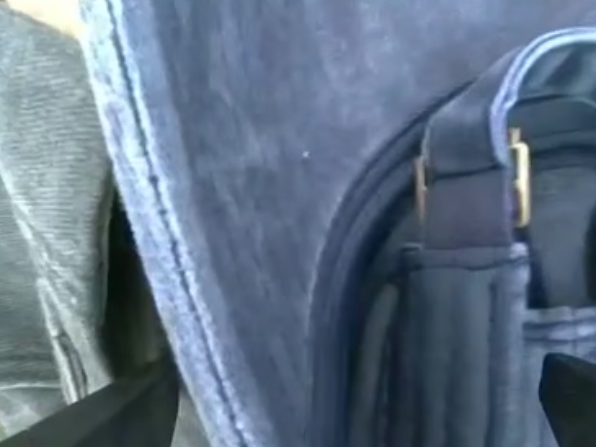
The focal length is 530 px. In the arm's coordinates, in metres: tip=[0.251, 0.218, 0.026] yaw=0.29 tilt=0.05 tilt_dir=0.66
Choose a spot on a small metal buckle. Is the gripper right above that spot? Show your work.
Small metal buckle: pixel (520, 157)
Spot straight below the gripper: (353, 374)
Gap right in the picture ≈ 0.025 m
Gap up in the picture ≈ 0.045 m
Picture right, in the arm's axes = (cos(yaw), sin(yaw)) = (cos(0.29), sin(0.29)) = (0.958, 0.286)
Picture up, in the arm's axes = (-sin(yaw), cos(yaw)) = (-0.286, 0.958)
Move = gap right · picture right + gap up · picture up = 0.025 · (0.958, 0.286) + 0.045 · (-0.286, 0.958) = (0.011, 0.050) m
Target = tip + move = (0.251, 0.218) + (0.011, 0.050) = (0.262, 0.268) m
Distance to move = √(0.011² + 0.050²) = 0.051 m
Lined up (within 0.02 m)? 0.051 ≥ 0.02, so no
